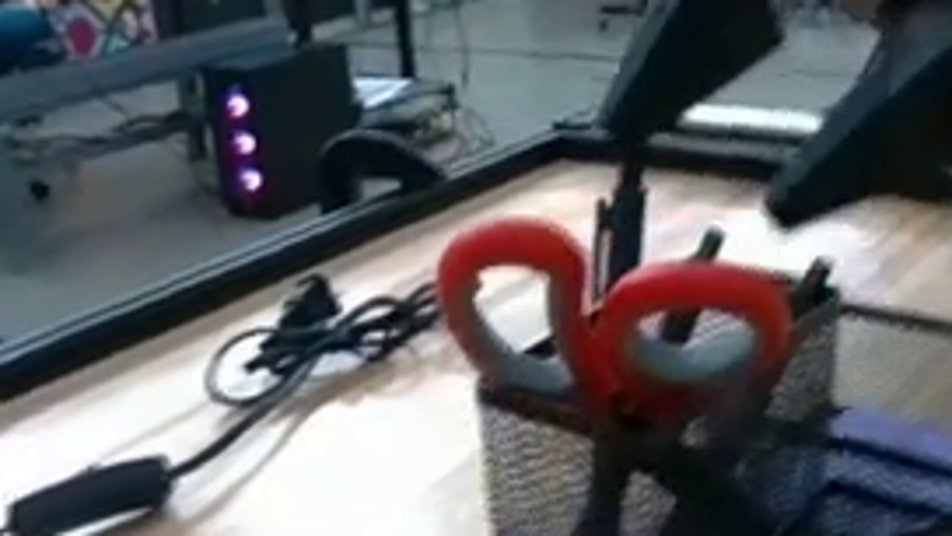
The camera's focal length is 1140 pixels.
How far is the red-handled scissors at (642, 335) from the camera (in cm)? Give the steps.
Actual size ~ 7.4 cm
Edge pixels: (440, 289), (778, 366)
Size in the image = sqrt((778 - 440)**2 + (366 - 289)**2) = 347 px
Depth = focal length * actual size / size in the image = 1140 * 7.4 / 347 = 24.3 cm
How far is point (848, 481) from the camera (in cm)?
35.2
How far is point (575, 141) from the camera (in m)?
0.865
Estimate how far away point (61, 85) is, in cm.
350.6
